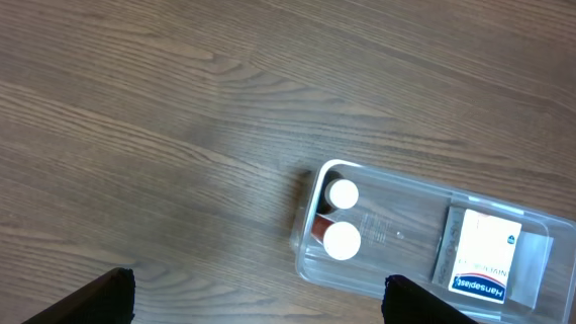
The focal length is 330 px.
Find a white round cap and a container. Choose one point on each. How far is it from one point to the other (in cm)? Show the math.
White round cap: pixel (341, 241), depth ≈ 29.7 cm
Container: pixel (396, 216), depth ≈ 45.1 cm
Offset in the image plane ≈ 11.5 cm
Depth offset = 45.1 - 29.7 = 15.4 cm
Straight-line distance = √(offset in the image plane² + depth offset²) = √(11.5² + 15.4²) = 19.2 cm
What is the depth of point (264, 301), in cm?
42.8
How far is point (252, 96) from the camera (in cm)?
43.3
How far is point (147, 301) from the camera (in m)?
0.41
